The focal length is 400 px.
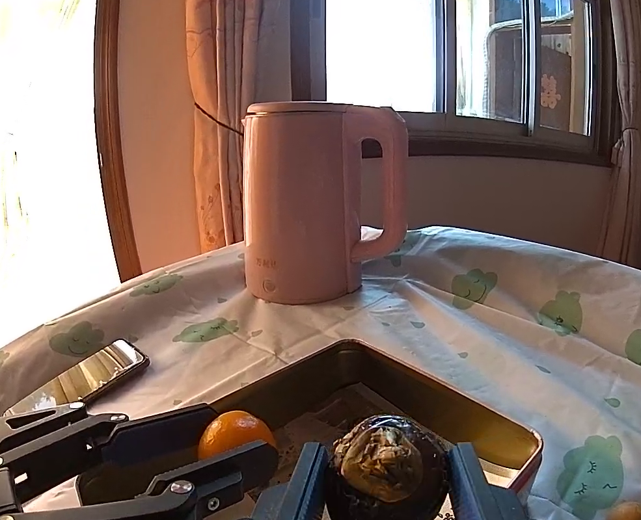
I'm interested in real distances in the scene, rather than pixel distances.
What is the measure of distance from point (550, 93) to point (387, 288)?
1.84m

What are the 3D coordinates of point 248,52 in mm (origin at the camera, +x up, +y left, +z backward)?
(528, 193, -898)

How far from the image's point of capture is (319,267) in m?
0.43

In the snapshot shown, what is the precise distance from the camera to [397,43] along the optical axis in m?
1.29

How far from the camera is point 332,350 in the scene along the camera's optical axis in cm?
25.7

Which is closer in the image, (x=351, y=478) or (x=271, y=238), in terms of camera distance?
(x=351, y=478)

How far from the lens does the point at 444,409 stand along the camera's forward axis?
0.21m

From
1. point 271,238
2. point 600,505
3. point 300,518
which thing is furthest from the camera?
point 271,238

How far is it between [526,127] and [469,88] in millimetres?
367

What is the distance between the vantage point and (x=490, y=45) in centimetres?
145.3

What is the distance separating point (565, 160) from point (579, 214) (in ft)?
1.06

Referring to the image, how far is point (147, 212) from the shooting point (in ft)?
3.34

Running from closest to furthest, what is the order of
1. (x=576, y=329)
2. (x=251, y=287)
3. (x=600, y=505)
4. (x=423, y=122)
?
(x=600, y=505)
(x=576, y=329)
(x=251, y=287)
(x=423, y=122)

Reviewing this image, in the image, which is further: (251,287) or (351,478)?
(251,287)

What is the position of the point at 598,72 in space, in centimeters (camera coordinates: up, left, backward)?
(115.4, -142.5, -164.9)

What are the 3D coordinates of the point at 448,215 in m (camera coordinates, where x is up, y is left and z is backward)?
(0.177, -0.464, -1.432)

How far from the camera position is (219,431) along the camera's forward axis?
5.98 inches

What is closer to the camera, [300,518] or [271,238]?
[300,518]

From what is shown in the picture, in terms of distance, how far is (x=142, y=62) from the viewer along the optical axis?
2.921 ft

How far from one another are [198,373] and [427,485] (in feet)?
0.87

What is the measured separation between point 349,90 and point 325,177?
1.00 metres

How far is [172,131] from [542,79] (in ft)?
5.39

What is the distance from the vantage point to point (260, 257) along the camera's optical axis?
1.427 ft
